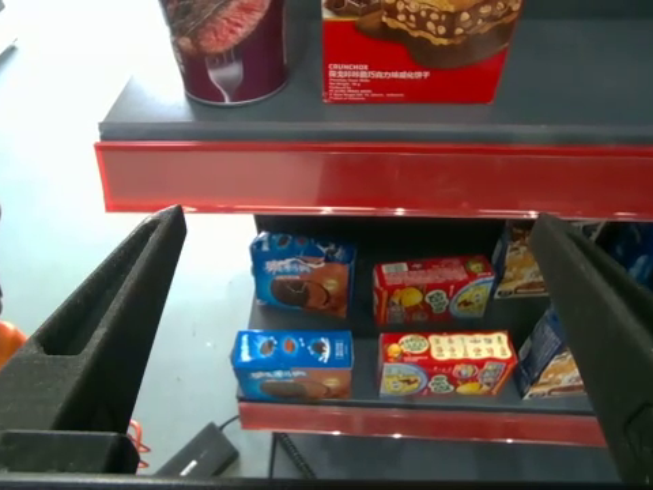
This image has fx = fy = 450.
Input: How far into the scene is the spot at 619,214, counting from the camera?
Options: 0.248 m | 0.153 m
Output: 0.248 m
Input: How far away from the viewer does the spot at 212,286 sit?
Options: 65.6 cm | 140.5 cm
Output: 140.5 cm
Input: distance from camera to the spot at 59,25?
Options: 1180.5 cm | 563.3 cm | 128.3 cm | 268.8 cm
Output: 268.8 cm
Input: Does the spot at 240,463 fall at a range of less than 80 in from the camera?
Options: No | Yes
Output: Yes
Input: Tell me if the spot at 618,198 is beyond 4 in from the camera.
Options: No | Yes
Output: Yes
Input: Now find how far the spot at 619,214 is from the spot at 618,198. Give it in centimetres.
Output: 1.1 cm
